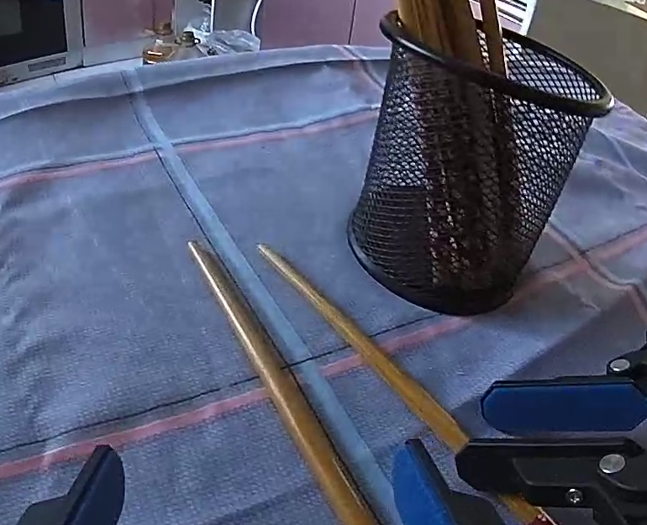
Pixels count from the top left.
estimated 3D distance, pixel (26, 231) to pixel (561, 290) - 0.24 metres.
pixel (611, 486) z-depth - 0.10 metres.
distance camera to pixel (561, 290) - 0.23 metres.
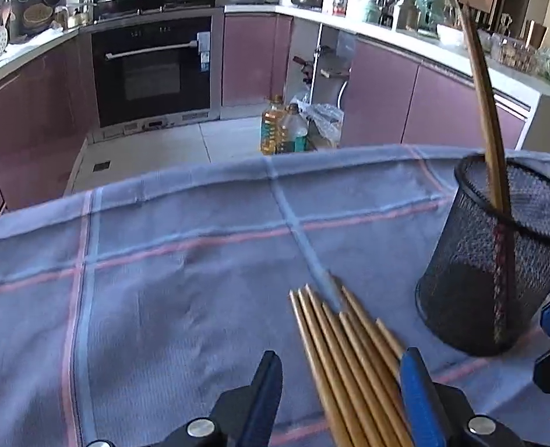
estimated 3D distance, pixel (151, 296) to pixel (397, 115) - 1.07 metres.
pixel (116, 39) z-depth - 1.86 metres.
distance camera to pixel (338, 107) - 1.63 metres.
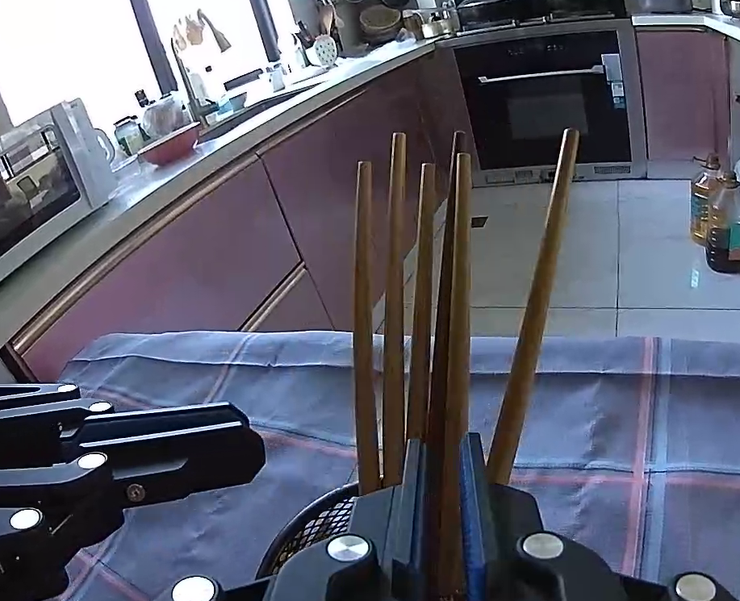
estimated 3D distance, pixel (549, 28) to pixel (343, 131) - 1.15 metres.
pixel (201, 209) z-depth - 0.99 metres.
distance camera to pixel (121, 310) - 0.81 metres.
